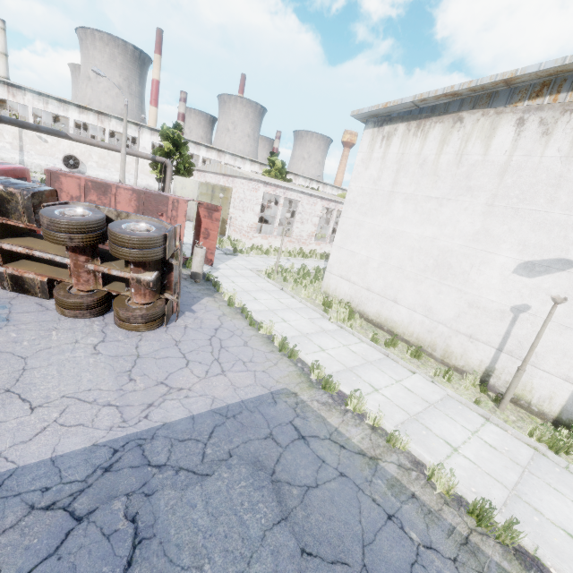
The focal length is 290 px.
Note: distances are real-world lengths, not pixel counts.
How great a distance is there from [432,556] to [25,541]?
4965mm

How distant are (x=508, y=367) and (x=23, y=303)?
44.5 ft

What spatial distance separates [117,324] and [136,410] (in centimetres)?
322

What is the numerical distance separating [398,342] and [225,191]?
724 inches

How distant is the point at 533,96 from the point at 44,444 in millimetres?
13285

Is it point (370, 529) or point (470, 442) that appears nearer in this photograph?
point (370, 529)

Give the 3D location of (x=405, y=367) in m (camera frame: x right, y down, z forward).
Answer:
(3.70, 2.53, 8.93)

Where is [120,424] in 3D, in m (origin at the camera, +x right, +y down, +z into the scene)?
(-2.75, 2.29, 4.75)

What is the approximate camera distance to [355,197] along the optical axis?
41.0 ft

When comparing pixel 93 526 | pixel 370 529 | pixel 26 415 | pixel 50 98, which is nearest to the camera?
pixel 93 526

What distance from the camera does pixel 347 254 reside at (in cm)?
1287

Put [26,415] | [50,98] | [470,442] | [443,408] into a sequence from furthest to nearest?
[50,98] > [443,408] > [470,442] > [26,415]

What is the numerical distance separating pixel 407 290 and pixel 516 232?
3652mm

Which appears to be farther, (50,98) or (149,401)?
(50,98)

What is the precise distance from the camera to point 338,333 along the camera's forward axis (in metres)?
10.3

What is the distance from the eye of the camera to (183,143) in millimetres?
31703

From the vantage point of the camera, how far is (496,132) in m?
8.53

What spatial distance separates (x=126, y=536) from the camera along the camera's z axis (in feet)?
10.8

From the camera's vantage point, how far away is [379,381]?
25.7ft

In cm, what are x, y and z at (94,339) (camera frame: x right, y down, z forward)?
(-455, 126, 678)

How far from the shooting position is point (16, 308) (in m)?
7.30

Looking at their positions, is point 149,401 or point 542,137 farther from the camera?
point 542,137

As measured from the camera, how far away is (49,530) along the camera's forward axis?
3.25 m
